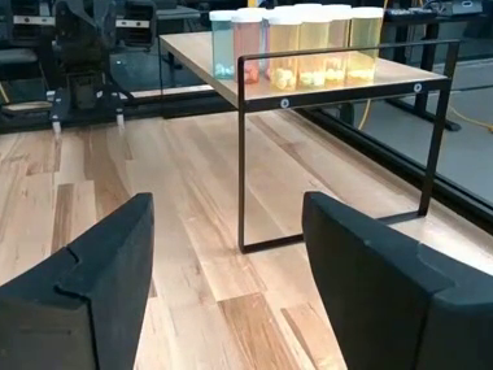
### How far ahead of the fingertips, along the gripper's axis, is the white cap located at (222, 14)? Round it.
About 30 centimetres.

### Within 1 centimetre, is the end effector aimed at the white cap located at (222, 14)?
No.

